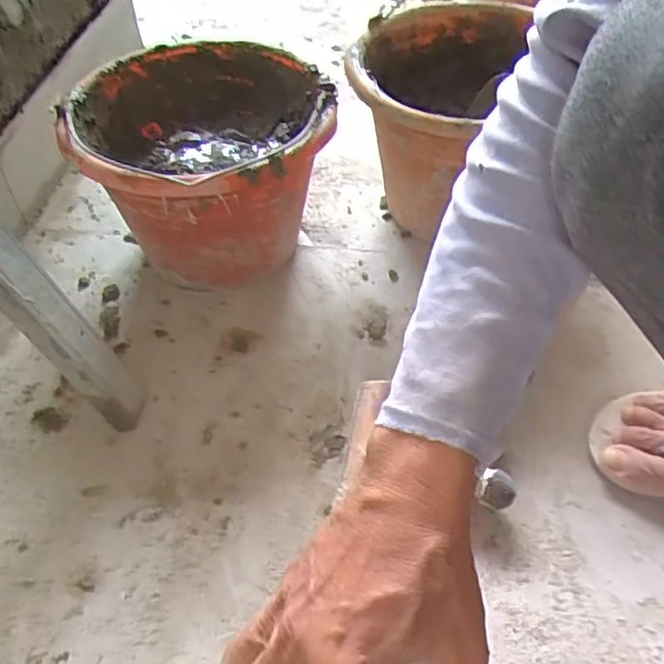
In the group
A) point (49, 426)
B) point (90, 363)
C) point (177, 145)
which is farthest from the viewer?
point (177, 145)

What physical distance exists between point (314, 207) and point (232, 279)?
0.15 metres

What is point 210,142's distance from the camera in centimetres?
59.2

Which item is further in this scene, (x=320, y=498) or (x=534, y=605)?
(x=320, y=498)

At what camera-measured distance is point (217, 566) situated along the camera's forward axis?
440mm

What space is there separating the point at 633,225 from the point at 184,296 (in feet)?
1.53

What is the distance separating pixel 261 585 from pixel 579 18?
0.38 meters

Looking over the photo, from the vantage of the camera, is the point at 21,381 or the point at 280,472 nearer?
the point at 280,472

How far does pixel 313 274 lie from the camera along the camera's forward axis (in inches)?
24.54

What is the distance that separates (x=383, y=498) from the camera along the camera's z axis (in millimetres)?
273

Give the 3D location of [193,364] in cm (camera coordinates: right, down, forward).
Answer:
(-12.1, 2.8, 55.4)

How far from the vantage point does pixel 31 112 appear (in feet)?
2.10

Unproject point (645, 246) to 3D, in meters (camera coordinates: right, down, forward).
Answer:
(0.100, -0.027, 0.201)

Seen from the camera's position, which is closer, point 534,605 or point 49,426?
point 534,605

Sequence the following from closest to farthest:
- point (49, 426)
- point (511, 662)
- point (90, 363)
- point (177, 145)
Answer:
point (511, 662) → point (90, 363) → point (49, 426) → point (177, 145)

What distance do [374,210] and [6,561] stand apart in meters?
0.47

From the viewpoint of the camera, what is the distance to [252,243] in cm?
56.7

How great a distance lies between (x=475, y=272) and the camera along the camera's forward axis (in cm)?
28.7

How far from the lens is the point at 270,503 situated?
0.47 m

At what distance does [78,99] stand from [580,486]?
0.52m

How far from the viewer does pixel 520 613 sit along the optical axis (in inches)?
16.55

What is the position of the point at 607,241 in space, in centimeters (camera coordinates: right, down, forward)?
(9.4, -3.1, 21.6)

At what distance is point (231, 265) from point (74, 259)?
175mm
